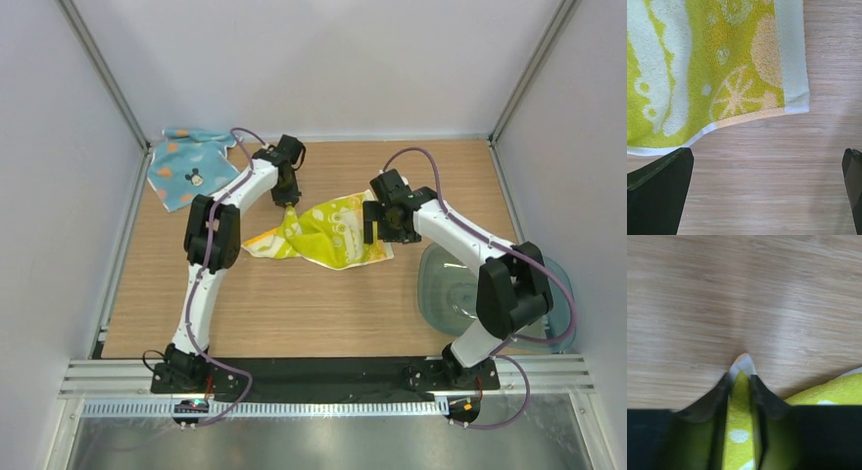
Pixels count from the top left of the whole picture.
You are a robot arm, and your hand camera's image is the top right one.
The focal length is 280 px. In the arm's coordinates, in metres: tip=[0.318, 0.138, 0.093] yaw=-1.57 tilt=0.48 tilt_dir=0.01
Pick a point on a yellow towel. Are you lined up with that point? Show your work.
Yellow towel: pixel (669, 40)
Going straight down, the gripper lands at: (768, 103)
Error right in the picture ~ -0.071 m
Error up in the picture ~ 0.048 m
Picture right, in the arm's axes = (cos(yaw), sin(yaw)) = (cos(-1.57), sin(-1.57)) = (0.001, -1.000)
Picture up, in the arm's axes = (-sin(yaw), cos(yaw)) = (1.000, 0.001)
Move = error right * picture right + error up * picture up = -0.071 * (0.001, -1.000) + 0.048 * (1.000, 0.001) = (0.048, 0.071) m
New position = tip + move = (0.318, 0.138) + (0.048, 0.071) = (0.366, 0.209) m
Length of the move = sqrt(0.048**2 + 0.071**2) = 0.086 m
Lined up (within 0.02 m)? 0.086 >= 0.02, so no
